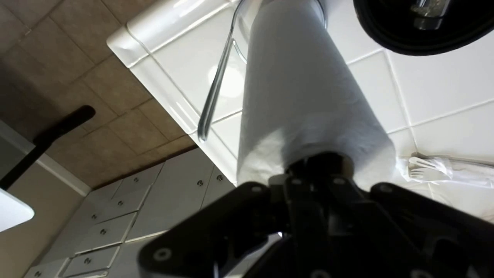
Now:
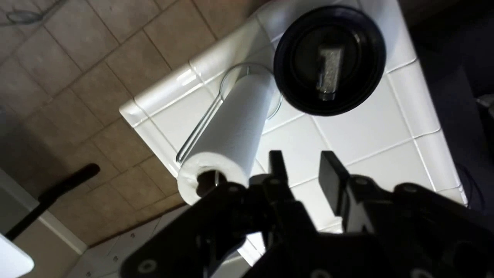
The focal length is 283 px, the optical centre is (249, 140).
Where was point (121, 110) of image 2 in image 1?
[109, 43]
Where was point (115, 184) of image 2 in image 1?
[113, 128]
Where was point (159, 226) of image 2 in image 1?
[163, 172]
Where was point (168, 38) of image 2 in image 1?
out of view
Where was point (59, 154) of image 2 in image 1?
[48, 95]
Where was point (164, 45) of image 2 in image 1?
out of view
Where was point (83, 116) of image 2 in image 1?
[69, 51]
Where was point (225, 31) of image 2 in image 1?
out of view
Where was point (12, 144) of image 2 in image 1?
out of view
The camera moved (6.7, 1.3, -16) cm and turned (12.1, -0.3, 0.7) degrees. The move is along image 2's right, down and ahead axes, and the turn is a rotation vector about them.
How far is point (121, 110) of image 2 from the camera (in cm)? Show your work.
Same point in image 1: (109, 43)
Lens distortion: small
With the camera's turn undone = (109, 43) rotated by (-12.1, 0.3, -0.7) degrees = (117, 108)
Parallax in x = 117 - 121 = -4 px, too small to triangulate
Estimated depth ≈ 61.7 cm
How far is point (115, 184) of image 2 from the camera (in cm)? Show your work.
Same point in image 1: (113, 128)
Lens distortion: small
With the camera's turn undone = (113, 128) rotated by (-12.1, 0.3, -0.7) degrees = (113, 190)
Parallax in y = 190 - 184 = 6 px, too small to triangulate
Estimated depth ≈ 202.1 cm
